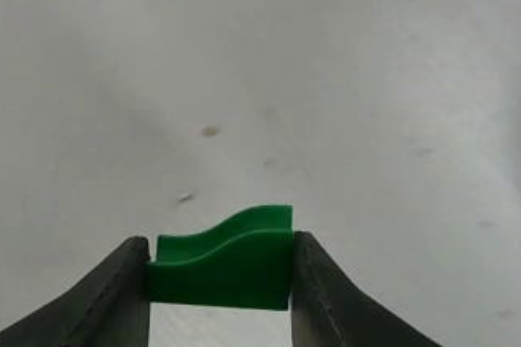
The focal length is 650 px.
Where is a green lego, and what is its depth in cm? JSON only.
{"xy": [232, 266], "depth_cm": 14.0}
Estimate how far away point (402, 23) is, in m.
0.230
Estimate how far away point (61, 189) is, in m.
0.248
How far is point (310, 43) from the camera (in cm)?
23.4
